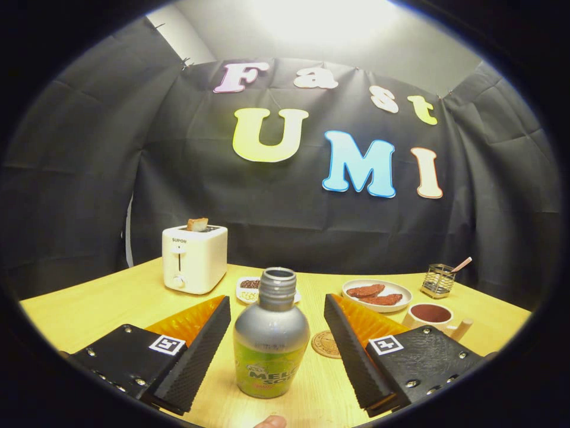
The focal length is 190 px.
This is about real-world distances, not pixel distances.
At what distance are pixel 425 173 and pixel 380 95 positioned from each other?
54.2 cm

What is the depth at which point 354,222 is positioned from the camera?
705mm

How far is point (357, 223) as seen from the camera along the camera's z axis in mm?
706

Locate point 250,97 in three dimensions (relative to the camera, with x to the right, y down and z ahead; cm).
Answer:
(-15.1, -61.8, 73.5)

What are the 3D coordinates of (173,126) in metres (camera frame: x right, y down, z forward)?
(-0.501, -0.462, 0.698)

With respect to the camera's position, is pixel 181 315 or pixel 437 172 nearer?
pixel 181 315

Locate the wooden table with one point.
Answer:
(96,308)

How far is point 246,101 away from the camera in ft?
2.397

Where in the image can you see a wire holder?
(437, 280)

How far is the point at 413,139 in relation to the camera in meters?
0.753

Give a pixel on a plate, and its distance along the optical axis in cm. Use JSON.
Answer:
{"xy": [376, 293], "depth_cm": 45.0}

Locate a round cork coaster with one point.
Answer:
(326, 345)

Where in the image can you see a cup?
(431,315)

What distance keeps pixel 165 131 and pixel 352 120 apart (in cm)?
84.3

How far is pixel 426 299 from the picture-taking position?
1.258ft

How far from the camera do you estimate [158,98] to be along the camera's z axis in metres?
0.680

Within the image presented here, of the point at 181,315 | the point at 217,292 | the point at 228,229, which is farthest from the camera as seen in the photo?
the point at 228,229

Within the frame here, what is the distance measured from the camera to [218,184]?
0.692 m

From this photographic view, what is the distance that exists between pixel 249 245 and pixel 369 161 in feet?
1.988

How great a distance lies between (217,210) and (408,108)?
1.177m

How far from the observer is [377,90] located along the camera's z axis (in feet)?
2.550

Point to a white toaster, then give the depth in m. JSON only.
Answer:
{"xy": [193, 258], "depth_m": 0.370}
